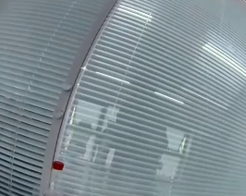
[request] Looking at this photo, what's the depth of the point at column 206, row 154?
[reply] About 18.7 inches.
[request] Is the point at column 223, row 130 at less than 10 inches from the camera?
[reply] No.
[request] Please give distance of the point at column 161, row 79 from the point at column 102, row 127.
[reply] About 11.2 inches.
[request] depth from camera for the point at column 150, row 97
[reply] About 20.7 inches.
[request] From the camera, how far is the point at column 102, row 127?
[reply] About 19.4 inches.
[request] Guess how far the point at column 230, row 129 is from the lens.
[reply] About 20.0 inches.
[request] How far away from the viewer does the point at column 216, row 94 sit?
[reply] About 21.4 inches.
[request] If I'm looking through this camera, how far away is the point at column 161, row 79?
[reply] About 21.5 inches.
